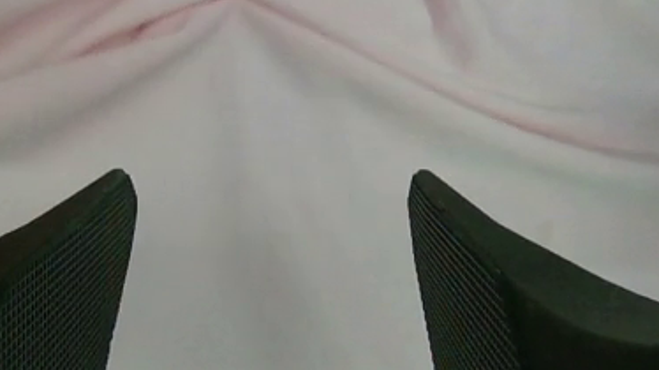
Prompt: Left or right of the claw is the pink cloth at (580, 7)? Answer in a sentence.
Response: The answer is right.

Prompt: Tell me the distance from the viewpoint to the pink cloth. No need to be exact. Tell me briefly.
Response: Roughly 36 cm from the viewpoint.

